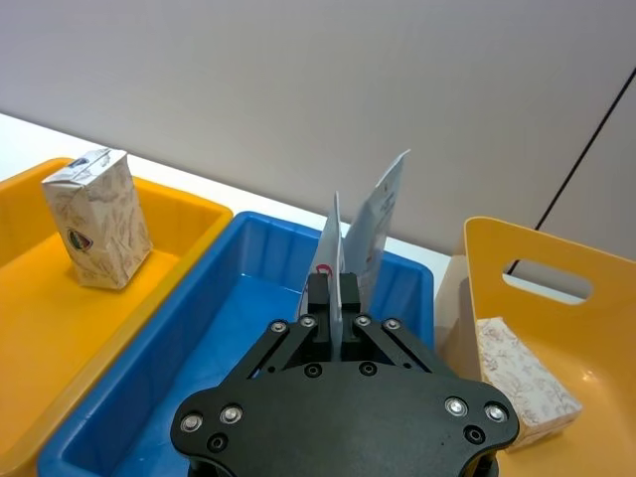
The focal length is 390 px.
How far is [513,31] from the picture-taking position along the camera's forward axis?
0.371 m

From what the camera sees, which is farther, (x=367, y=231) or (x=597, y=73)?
(x=597, y=73)

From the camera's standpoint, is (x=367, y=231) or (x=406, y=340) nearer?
(x=406, y=340)

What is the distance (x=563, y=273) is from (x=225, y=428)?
20.28 inches

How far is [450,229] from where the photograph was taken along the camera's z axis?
498 millimetres

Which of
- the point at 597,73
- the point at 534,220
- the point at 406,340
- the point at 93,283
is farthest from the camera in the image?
the point at 534,220

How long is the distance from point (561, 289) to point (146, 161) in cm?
58.8

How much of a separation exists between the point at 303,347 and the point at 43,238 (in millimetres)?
318

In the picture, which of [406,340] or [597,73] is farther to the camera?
[597,73]

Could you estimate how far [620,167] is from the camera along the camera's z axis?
414mm

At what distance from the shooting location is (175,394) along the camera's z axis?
0.857 feet

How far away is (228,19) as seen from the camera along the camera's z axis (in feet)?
1.396

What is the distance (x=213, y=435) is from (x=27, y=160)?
0.528m

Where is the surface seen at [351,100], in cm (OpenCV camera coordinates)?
(3.6, -15.4, 44.3)

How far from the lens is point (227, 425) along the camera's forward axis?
10.4 cm

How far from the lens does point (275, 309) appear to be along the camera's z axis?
0.350 metres

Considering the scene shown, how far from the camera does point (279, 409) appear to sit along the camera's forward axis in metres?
0.107

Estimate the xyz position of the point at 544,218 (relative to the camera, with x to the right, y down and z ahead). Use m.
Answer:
(0.269, -0.022, 0.465)

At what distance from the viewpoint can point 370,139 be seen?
46.3 cm

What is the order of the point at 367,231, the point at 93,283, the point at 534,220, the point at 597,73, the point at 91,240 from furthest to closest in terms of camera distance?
the point at 534,220, the point at 597,73, the point at 93,283, the point at 91,240, the point at 367,231

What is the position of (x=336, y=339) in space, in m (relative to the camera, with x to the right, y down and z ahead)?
(0.007, 0.041, 0.155)

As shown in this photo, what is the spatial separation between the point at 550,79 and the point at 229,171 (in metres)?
0.391

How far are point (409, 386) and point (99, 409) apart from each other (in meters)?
0.151
